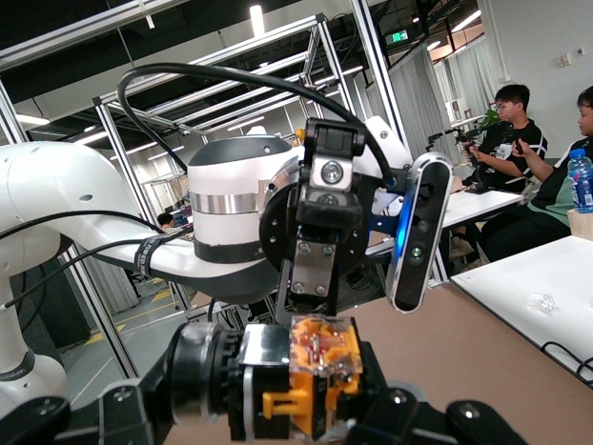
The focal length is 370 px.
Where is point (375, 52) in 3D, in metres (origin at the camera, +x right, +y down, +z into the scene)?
(0.244, -0.527, 1.140)

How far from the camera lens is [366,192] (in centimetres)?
24.8

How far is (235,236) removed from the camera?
1.134 ft

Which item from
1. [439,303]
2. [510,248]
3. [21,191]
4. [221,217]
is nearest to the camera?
[221,217]

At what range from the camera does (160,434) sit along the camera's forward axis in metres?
0.089

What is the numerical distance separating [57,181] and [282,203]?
0.976ft

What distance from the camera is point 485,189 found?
2374mm

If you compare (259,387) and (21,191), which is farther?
(21,191)

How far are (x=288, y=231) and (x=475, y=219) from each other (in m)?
2.035

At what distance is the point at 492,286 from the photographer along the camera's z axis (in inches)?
45.14

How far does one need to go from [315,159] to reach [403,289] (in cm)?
12.5

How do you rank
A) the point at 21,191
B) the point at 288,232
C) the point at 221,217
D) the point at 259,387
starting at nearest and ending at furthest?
1. the point at 259,387
2. the point at 288,232
3. the point at 221,217
4. the point at 21,191

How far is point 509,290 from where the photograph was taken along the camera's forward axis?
3.592ft

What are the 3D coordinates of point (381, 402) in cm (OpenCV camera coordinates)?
(2.5, 5.3, 10.7)

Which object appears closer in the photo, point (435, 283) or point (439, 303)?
point (439, 303)

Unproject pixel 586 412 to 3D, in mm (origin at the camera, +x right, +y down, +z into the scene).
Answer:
(509, 333, 639)

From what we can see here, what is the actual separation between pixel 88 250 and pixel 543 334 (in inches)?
37.87

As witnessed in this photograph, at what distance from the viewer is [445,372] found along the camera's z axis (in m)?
0.852

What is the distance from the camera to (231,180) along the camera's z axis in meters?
0.332

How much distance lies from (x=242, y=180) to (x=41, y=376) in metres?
0.599

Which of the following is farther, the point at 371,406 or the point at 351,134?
the point at 351,134

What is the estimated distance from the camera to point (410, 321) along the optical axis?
1.119 metres
